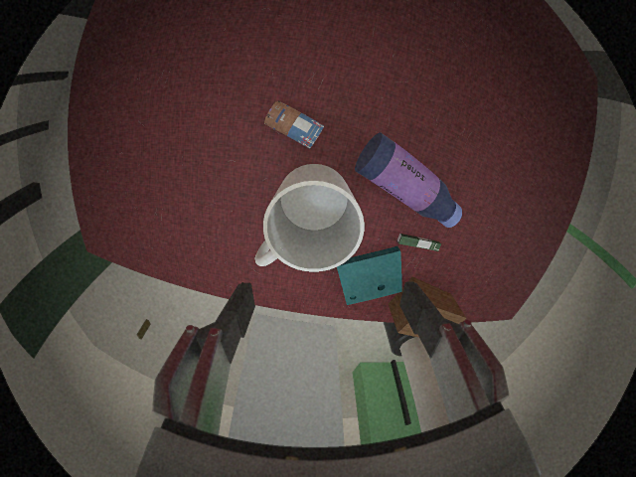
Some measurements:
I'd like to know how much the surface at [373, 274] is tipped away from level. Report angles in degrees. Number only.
0
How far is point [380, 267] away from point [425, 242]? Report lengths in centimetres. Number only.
6.8
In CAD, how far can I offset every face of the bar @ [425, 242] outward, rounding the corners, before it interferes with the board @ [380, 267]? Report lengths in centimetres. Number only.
0.7
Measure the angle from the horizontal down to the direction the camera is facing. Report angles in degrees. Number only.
61
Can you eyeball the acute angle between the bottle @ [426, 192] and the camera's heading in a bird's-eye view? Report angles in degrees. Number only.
59
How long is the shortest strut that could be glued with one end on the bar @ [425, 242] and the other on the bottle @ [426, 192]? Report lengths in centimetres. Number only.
3.3
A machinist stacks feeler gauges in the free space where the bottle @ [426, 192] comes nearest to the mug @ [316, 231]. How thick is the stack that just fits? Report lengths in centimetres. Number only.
1.4
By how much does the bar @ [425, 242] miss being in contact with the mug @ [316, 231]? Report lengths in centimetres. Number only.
7.4
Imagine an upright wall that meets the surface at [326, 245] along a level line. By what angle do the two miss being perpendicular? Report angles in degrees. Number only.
90
